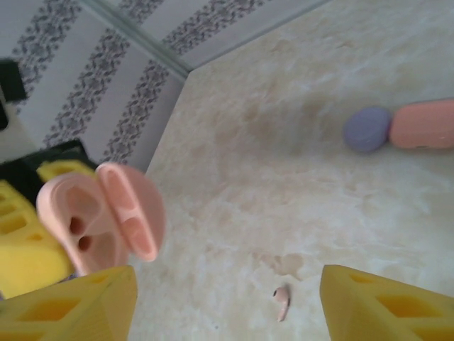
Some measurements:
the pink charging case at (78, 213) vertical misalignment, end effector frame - Up: 0.3 in
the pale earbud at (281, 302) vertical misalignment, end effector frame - Down: 7.0 in
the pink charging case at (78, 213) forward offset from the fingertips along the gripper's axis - 1.1 in
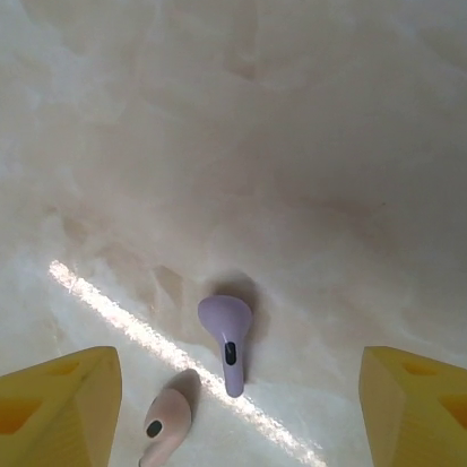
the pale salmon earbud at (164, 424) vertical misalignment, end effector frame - Down: 1.8 in
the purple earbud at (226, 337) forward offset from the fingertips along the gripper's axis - 1.2 in
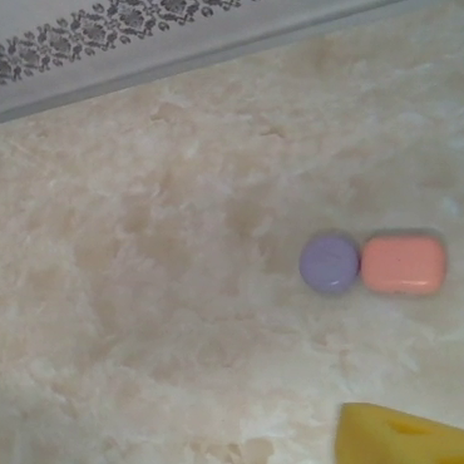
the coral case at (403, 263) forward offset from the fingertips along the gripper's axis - 10.3 in
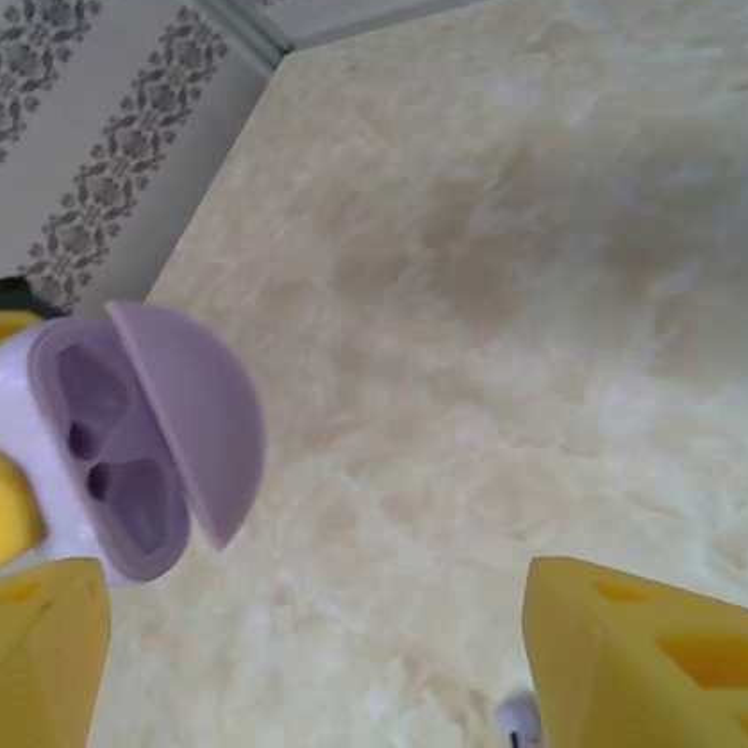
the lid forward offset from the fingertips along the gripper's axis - 1.4 in
